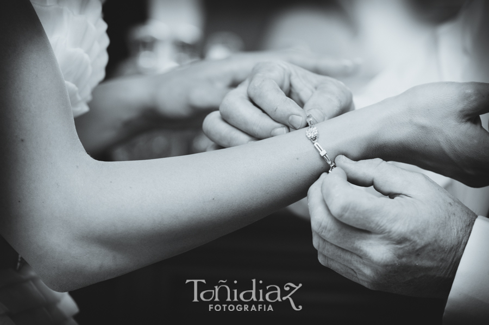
Prompt: Note to self: check how much farther the silver bracelet near (314, 139) is from the camera than pixel (40, 163). [cm] A rough figure will do. Don't use digits.
Response: five centimetres

Prompt: Say which is more distant from the camera: pixel (311, 145) or pixel (57, 154).
Response: pixel (311, 145)

Prompt: What distance is pixel (30, 252) from the camera at? [cm] A rough figure will do. Don't use digits.
Response: thirty-one centimetres

Prompt: For the log: distance between pixel (30, 252) and pixel (311, 145)? [cm] A rough figure will do. Don't use digits.
Response: twenty-two centimetres

